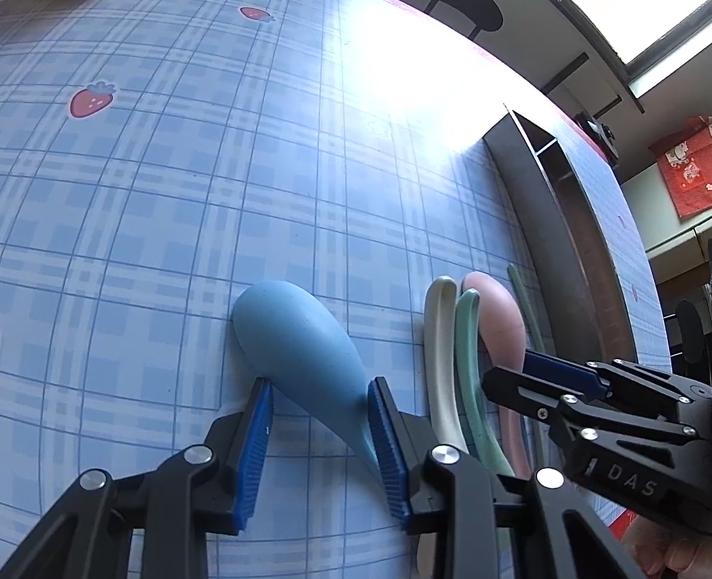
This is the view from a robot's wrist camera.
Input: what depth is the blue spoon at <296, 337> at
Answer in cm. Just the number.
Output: 11.5
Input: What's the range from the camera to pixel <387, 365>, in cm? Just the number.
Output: 15.4
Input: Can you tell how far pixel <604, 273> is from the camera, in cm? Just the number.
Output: 26.0
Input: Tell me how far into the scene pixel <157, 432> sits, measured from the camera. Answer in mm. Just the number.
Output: 100
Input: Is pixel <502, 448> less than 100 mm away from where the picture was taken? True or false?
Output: False
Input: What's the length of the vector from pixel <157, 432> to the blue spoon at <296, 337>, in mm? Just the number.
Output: 60
